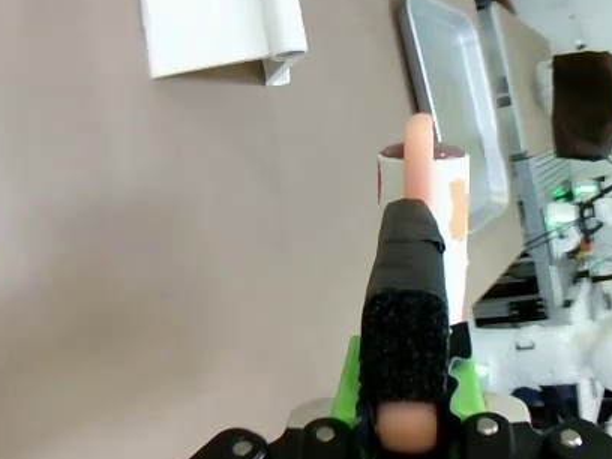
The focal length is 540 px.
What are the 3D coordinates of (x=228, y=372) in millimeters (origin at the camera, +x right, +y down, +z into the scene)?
(-59, 107, 397)

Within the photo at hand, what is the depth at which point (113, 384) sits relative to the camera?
0.318 m

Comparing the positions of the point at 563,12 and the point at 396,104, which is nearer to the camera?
the point at 396,104

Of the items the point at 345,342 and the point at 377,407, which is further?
the point at 345,342

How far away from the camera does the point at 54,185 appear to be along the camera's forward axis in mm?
301

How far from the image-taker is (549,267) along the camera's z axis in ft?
6.456

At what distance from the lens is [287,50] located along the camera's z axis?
1.177ft

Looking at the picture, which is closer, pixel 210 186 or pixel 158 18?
pixel 158 18

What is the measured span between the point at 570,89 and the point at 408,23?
0.250 metres

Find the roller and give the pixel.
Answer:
(425, 174)

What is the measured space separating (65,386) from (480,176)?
2.493ft

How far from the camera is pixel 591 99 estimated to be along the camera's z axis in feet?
2.204

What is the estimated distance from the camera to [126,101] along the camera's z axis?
1.144 feet

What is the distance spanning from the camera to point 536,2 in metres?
3.310

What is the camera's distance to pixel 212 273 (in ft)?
1.299

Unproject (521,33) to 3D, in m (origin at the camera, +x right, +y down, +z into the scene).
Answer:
(0.985, -0.901, 2.257)

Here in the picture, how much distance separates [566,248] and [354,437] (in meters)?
2.129

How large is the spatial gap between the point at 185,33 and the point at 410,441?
0.333m
